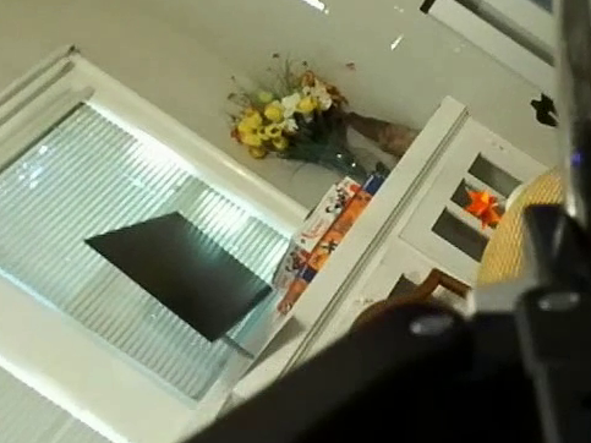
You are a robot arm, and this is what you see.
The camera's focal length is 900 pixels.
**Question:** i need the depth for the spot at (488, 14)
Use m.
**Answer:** around 0.476 metres

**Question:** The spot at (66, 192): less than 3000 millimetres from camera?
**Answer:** yep

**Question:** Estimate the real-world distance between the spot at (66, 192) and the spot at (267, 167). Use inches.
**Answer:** around 21.6 inches

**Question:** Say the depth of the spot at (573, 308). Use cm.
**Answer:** around 12.2 centimetres

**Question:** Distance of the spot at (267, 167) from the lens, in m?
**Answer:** around 2.647 metres

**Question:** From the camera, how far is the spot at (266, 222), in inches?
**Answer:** around 100.7 inches

